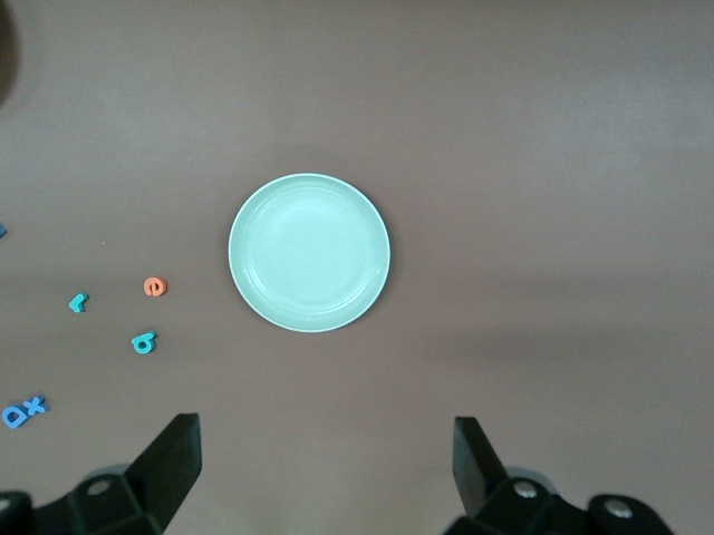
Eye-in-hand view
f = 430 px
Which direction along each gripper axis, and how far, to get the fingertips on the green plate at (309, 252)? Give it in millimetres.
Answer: left by 49 millimetres, then up by 36 millimetres, then forward by 393 millimetres
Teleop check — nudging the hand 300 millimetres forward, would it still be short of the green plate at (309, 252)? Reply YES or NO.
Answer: YES
